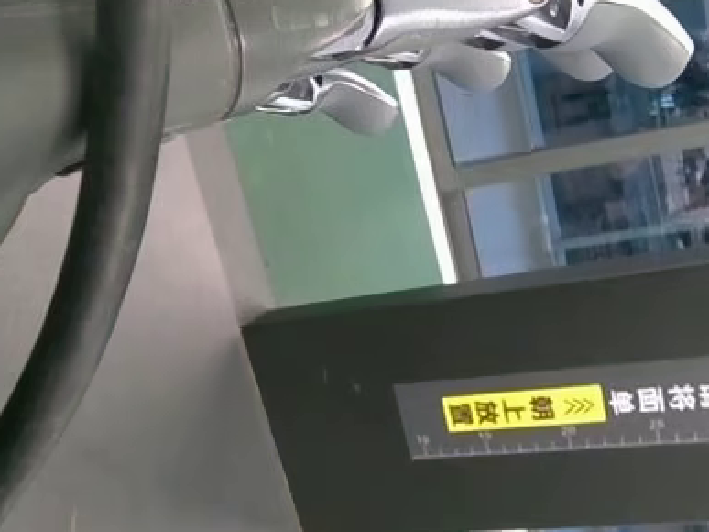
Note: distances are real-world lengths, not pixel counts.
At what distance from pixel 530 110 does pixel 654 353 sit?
2.301 m

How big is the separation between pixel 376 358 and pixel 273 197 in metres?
0.166

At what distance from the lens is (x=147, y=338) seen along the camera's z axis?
447mm

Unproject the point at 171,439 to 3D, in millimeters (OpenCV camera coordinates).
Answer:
(-97, 95, 450)

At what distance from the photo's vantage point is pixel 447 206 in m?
2.828

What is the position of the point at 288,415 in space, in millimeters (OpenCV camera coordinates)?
(-40, 95, 515)

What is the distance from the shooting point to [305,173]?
0.636 metres

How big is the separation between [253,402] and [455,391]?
0.132m

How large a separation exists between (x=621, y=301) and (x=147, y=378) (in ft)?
0.839

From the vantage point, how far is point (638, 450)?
1.379ft

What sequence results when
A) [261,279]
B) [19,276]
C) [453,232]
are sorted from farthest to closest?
1. [453,232]
2. [261,279]
3. [19,276]

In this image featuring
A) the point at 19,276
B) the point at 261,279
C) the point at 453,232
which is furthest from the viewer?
the point at 453,232

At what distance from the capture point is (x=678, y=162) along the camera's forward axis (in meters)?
2.394

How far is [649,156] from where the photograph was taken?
2437mm

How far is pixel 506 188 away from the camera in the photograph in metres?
2.713

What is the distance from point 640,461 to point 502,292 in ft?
0.402

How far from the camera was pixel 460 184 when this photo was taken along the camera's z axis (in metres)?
2.783

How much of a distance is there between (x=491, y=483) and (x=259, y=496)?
0.146m

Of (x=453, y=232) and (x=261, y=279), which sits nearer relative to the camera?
(x=261, y=279)

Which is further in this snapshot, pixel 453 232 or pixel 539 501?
pixel 453 232

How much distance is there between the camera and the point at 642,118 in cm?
241.8

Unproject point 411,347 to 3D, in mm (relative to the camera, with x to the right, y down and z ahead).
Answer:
(35, 48, 466)

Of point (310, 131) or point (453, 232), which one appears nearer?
point (310, 131)
